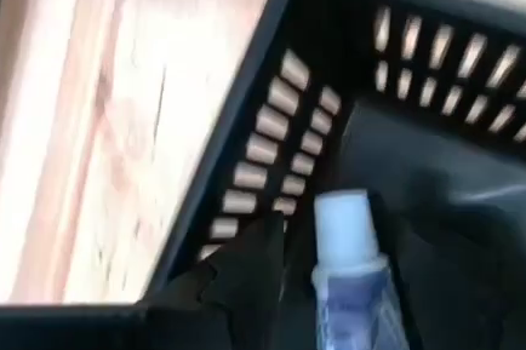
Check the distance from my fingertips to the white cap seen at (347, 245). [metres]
0.006 metres
